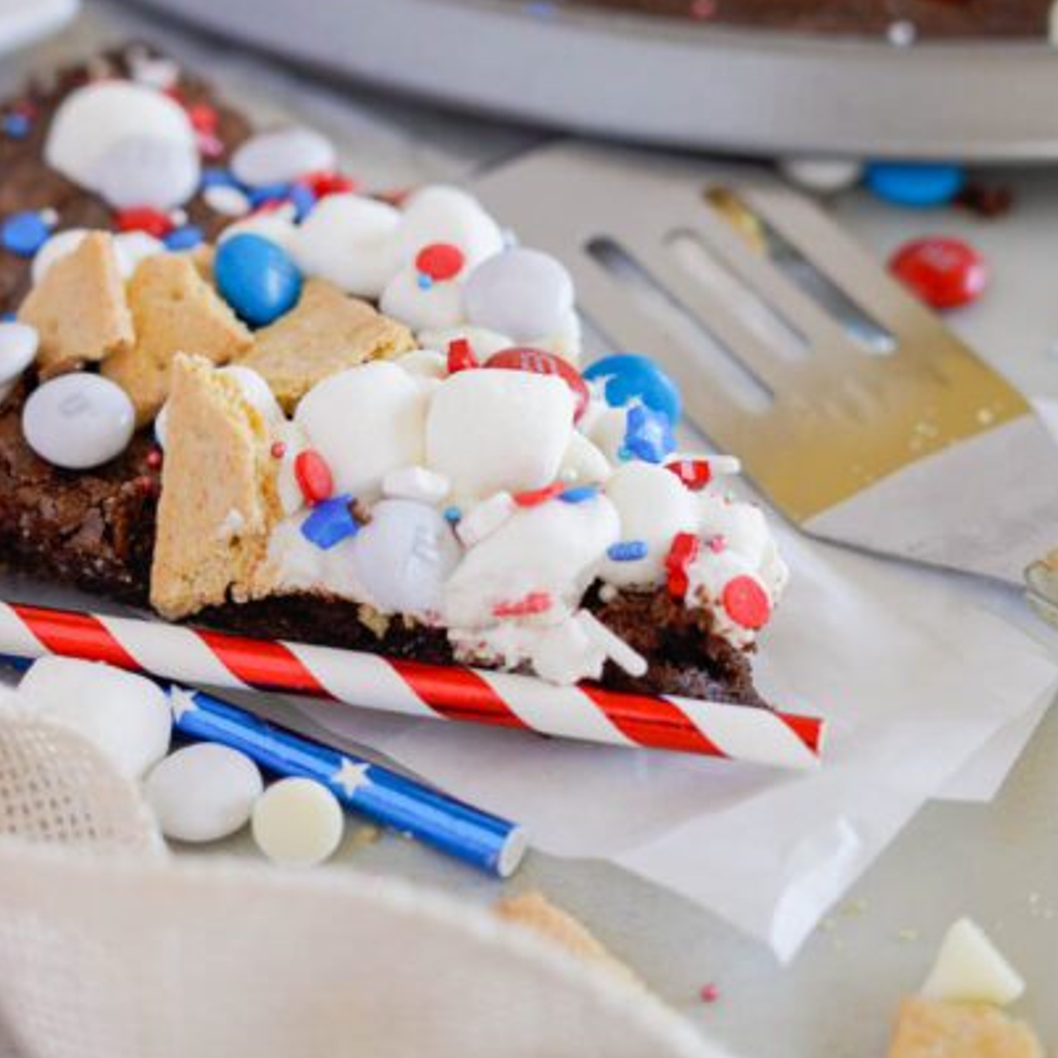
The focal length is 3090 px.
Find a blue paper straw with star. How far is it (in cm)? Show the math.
Position in the image: (356, 782)
Edges: (172, 701), (522, 859)
Size in pixels = √((522 − 172)² + (859 − 701)²) = 384 px
Real size ≈ 4.7 cm
Distance = focal length × real size ÷ size in pixels = 3090 × 4.7 ÷ 384 = 37.8 cm
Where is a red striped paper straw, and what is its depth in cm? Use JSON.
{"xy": [277, 664], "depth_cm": 38.4}
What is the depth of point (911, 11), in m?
0.471
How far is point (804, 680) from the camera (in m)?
0.397
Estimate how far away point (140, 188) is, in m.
0.447
